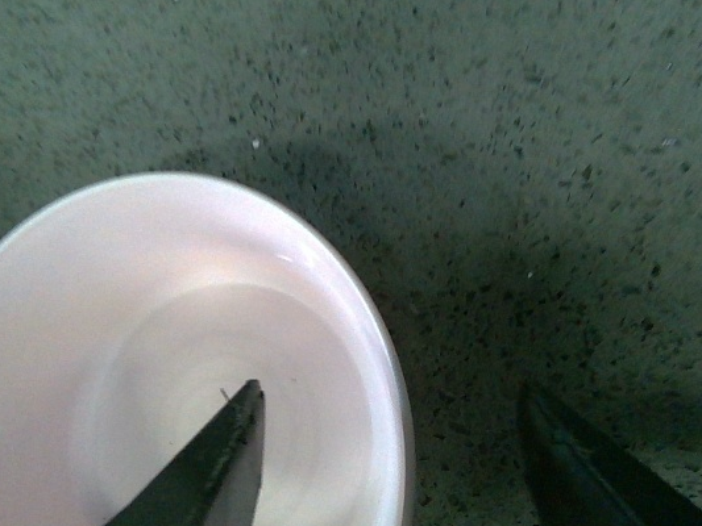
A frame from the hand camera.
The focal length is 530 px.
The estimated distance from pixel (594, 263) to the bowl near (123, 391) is 0.13 m.
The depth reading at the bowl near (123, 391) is 0.15 m.
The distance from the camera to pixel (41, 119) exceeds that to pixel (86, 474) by 0.05 m.
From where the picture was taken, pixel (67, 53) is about 0.20 m away.
